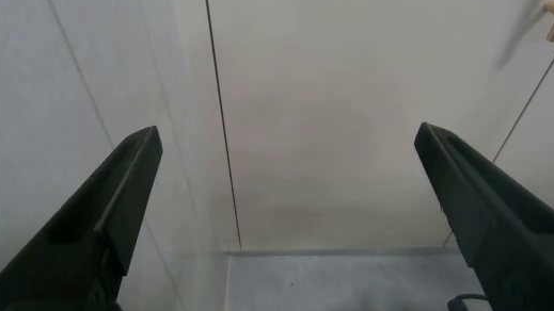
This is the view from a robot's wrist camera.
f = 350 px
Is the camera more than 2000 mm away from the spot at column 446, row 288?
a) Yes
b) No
b)
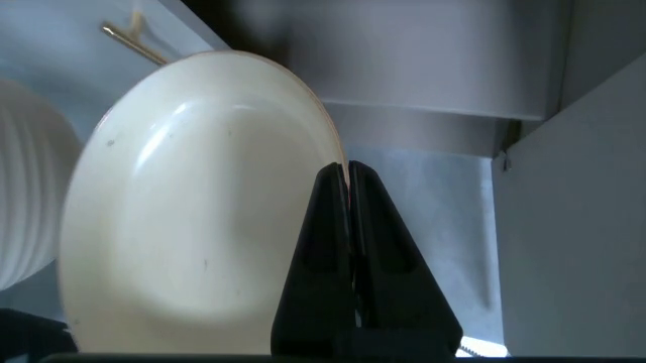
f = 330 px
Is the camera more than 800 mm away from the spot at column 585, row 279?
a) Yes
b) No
b)
